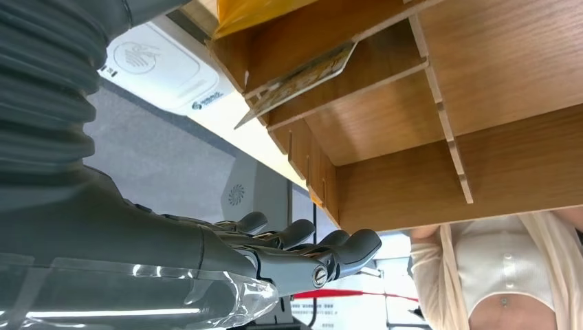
Q1. Of pixel (415, 122) and pixel (477, 14), which lies nearer to the camera?
A1. Pixel (477, 14)

Q2. Identify the one closer to the camera: the card reader at (161, 65) or pixel (509, 166).
A2. Pixel (509, 166)

Q3. In this picture, how far from the camera is pixel (250, 200)?
A3. 116.8 cm

Q4. distance camera pixel (322, 137)
A4. 24.5 cm

Q5. How far does the camera sit from pixel (257, 178)?
A5. 121.3 cm

Q6. What distance separates pixel (201, 71) from the camera?
A6. 22.9 cm

Q7. Measure the straight-line distance from the card reader at (161, 65) to pixel (201, 71).
A7. 2.9 cm

